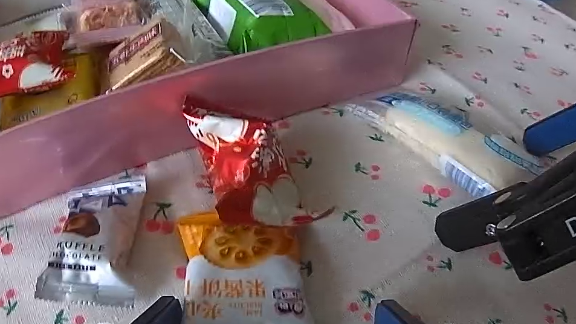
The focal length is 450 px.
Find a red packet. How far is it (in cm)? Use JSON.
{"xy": [254, 187], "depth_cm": 16.9}
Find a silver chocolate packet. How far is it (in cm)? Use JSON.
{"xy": [89, 258], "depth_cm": 15.6}
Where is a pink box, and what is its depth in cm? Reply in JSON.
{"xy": [2, 173], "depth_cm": 16.9}
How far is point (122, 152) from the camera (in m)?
0.198
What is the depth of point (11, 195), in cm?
17.9
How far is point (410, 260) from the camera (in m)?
0.182
